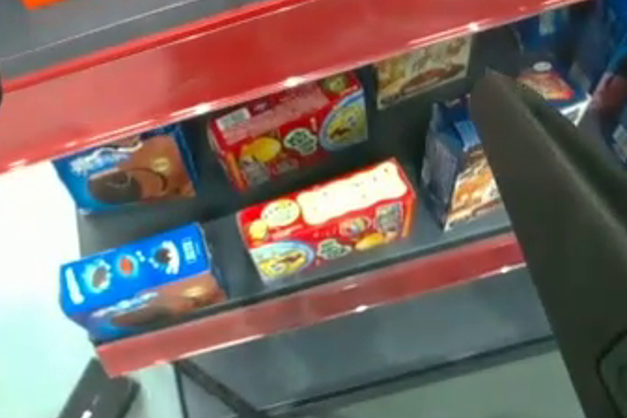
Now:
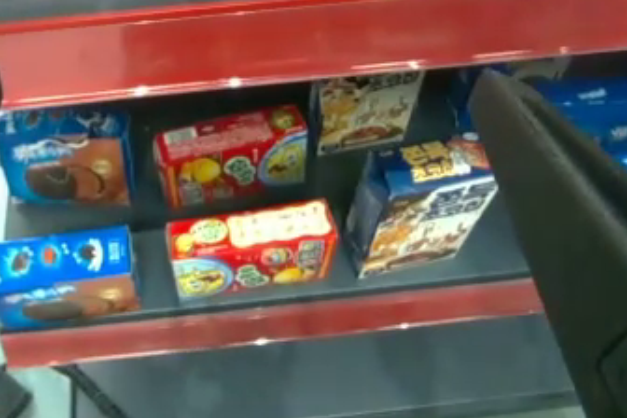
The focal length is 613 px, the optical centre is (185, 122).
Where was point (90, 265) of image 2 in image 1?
[168, 269]
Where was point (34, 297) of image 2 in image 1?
[120, 308]
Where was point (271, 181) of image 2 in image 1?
[335, 146]
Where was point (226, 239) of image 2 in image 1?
[300, 218]
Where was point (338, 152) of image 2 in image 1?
[399, 101]
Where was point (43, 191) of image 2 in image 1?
[108, 198]
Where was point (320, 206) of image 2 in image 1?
[390, 166]
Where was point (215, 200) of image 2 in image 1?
[281, 175]
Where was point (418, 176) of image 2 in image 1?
hidden
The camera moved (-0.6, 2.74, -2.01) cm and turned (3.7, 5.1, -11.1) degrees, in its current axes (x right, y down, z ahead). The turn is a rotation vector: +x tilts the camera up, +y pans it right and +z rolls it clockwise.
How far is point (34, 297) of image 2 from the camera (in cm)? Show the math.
In image 1: (120, 308)
Lens distortion: small
Corrected for the turn = (120, 308) rotated by (-3.7, -5.1, 11.1) degrees = (22, 333)
Shift in y = 333 − 297 = 36 px
Pixels from centre = 333 − 122 = 211 px
Depth = (focal length × move down − pixels from centre × move ahead) ÷ shift = (613 × 2.74 − 211 × (-2.01)) ÷ 36 = (1679.62 − (-424.11)) ÷ 36 = 2103.73 ÷ 36 = 58.4 cm
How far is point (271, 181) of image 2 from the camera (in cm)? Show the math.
In image 1: (335, 146)
Lens distortion: small
Corrected for the turn = (335, 146) rotated by (-3.7, -5.1, 11.1) degrees = (268, 208)
Shift in y = 208 − 181 = 27 px
Pixels from centre = 208 − 122 = 86 px
Depth = (focal length × move down − pixels from centre × move ahead) ÷ shift = (613 × 2.74 − 86 × (-2.01)) ÷ 27 = (1679.62 − (-172.86)) ÷ 27 = 1852.48 ÷ 27 = 68.6 cm
